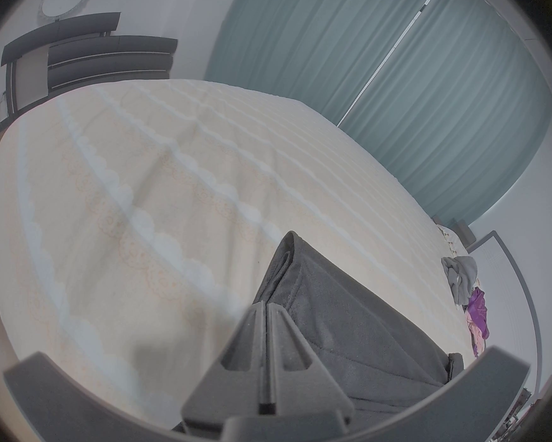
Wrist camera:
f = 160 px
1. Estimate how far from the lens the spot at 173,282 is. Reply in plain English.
The spot at 173,282 has a depth from the camera of 8.7 cm.
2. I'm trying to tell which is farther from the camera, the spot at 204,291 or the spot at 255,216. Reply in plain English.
Given the spot at 204,291 and the spot at 255,216, the farther one from the lens is the spot at 255,216.
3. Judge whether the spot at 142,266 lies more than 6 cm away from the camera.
Yep
